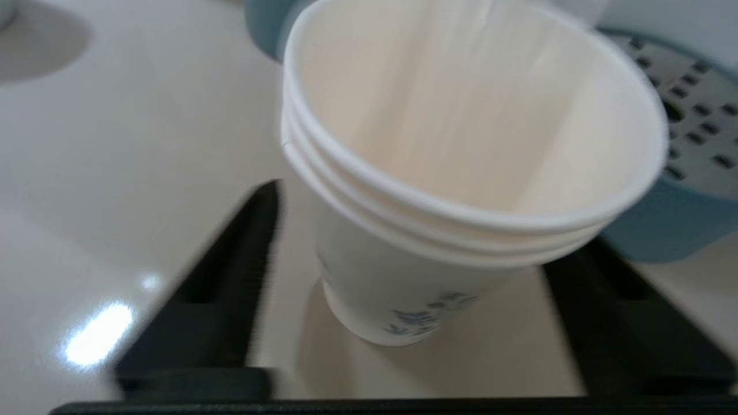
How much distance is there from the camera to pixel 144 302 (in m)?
0.148

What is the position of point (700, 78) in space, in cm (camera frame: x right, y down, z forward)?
(18.3, -7.1, 20.8)

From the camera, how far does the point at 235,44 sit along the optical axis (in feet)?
0.845

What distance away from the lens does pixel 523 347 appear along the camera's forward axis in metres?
0.159

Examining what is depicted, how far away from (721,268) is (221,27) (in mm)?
343

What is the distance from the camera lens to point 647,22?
20.5 centimetres

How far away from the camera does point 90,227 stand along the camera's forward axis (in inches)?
6.43

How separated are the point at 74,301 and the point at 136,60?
15.9 centimetres

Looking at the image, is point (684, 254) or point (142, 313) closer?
point (142, 313)

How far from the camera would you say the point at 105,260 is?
0.510 ft

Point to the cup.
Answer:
[437, 190]

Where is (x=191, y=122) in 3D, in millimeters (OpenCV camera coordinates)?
(-101, -47, 208)

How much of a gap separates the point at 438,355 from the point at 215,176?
0.136 meters

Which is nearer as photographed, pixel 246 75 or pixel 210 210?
pixel 210 210

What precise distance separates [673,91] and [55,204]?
316 mm

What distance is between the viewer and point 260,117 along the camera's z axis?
219 mm

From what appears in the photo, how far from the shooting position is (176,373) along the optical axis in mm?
62

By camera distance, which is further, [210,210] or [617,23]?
[617,23]
